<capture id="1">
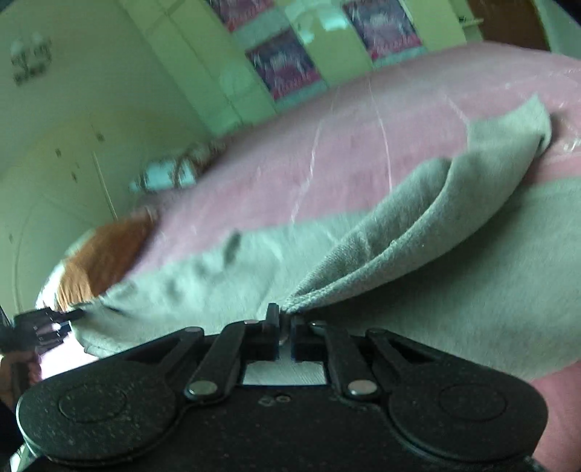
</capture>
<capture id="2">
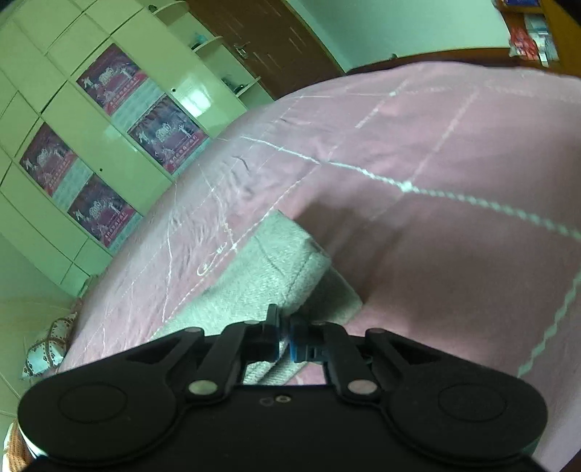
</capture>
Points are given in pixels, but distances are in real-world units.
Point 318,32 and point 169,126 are 1.81 m apart.
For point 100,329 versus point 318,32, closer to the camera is point 100,329.
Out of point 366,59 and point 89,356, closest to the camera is point 89,356.
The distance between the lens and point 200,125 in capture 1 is 1.92 m.
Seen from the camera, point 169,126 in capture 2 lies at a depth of 1.64 m.
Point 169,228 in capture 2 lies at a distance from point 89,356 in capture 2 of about 0.41 m.
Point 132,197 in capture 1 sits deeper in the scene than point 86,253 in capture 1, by 0.60 m.
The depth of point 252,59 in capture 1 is 1.57 m.
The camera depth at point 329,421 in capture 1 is 0.05 m.
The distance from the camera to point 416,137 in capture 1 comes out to 0.39 m.
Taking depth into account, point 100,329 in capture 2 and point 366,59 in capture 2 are 2.81 m apart.
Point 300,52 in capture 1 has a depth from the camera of 1.48 m.
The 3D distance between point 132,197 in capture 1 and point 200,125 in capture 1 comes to 0.97 m.
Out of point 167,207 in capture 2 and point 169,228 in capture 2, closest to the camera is point 169,228 in capture 2.
